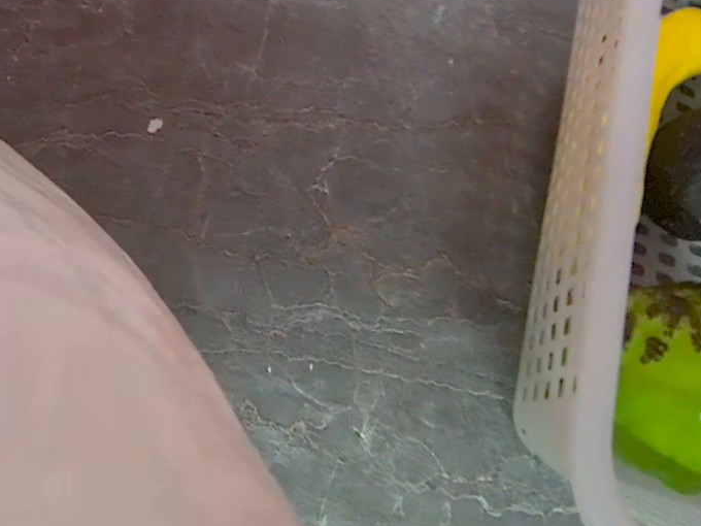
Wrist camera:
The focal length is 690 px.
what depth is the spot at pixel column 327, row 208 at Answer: about 31.8 cm
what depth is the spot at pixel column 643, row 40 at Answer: about 25.2 cm
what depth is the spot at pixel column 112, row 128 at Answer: about 29.1 cm
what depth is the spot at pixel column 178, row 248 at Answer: about 29.3 cm
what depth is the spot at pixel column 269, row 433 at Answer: about 29.4 cm
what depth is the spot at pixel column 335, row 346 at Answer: about 31.0 cm
